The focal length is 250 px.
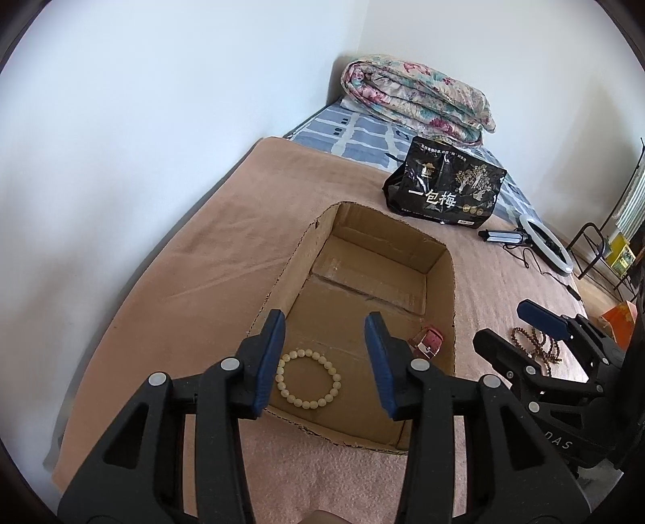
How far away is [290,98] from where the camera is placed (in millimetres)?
578

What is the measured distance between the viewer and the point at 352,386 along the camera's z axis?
0.216 metres

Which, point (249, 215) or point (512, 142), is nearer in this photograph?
point (249, 215)

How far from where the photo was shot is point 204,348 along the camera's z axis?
21.6 cm

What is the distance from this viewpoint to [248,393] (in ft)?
0.221

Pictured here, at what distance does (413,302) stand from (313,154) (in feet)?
1.245

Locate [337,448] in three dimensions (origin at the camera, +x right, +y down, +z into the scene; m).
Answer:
(0.013, 0.178, 0.176)

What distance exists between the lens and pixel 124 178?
0.653 feet

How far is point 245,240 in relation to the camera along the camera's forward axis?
0.321 metres

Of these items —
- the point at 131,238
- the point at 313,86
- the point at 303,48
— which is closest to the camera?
the point at 131,238

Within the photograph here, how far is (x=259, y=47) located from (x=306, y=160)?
26.2 cm

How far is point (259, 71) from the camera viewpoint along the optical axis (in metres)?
0.374

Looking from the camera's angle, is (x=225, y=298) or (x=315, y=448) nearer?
(x=315, y=448)

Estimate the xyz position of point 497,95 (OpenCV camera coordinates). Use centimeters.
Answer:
(108.0, -98.6, 102.2)

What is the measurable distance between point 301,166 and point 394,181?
18.7 cm

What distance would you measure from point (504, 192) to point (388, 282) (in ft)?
2.765

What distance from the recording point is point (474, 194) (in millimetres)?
419

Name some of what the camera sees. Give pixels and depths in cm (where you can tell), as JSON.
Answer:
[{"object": "cream bead bracelet", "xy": [308, 379]}, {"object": "shallow cardboard box", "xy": [435, 258], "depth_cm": 31.5}, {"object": "red-strapped watch", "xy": [429, 343], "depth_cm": 20.4}]
